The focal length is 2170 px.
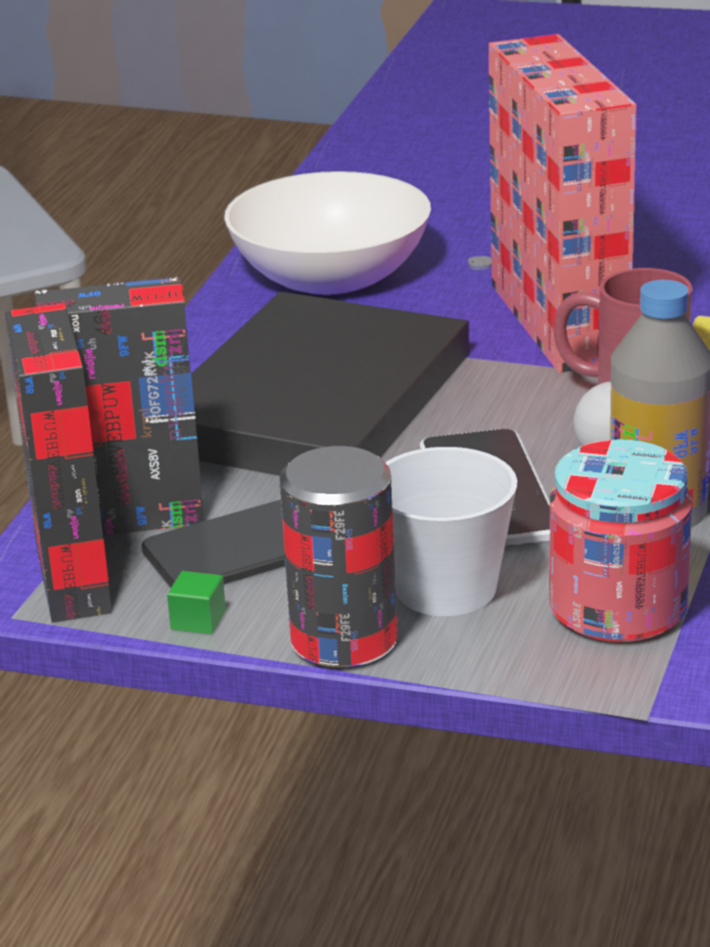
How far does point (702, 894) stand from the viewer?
7.937 ft

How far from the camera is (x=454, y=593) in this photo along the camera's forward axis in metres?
1.346

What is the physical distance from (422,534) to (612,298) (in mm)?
299

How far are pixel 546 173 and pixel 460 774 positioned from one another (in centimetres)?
119.2

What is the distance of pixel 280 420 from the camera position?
1.529 metres

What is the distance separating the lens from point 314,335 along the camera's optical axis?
64.78 inches

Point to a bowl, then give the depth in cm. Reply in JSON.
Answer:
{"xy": [328, 226], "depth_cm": 185.6}

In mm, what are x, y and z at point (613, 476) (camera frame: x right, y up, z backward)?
(155, -2, -1301)

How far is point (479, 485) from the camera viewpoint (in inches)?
54.45

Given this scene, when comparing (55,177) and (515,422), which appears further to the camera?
(55,177)

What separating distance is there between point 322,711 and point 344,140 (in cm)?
89.4

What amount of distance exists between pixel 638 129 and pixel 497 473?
0.800 metres

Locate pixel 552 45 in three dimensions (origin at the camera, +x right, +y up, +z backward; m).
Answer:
(0.152, 0.329, -1.665)

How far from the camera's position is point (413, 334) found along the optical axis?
1640 millimetres

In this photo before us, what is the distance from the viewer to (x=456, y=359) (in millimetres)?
1646

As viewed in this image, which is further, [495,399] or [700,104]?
[700,104]

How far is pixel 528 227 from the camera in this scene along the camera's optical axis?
5.428 feet

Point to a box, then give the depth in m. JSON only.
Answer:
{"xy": [59, 461], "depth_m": 1.316}

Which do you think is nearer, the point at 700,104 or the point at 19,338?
the point at 19,338
